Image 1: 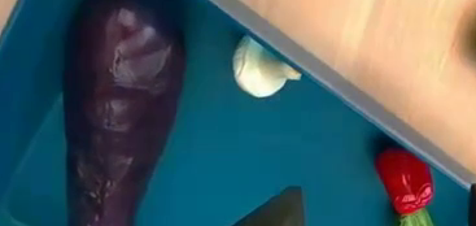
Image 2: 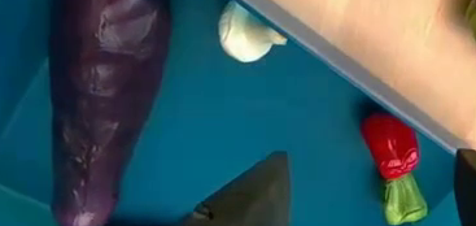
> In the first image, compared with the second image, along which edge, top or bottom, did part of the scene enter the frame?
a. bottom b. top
b
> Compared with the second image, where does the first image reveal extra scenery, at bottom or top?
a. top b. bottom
a
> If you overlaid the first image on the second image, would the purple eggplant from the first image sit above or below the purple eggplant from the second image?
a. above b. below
b
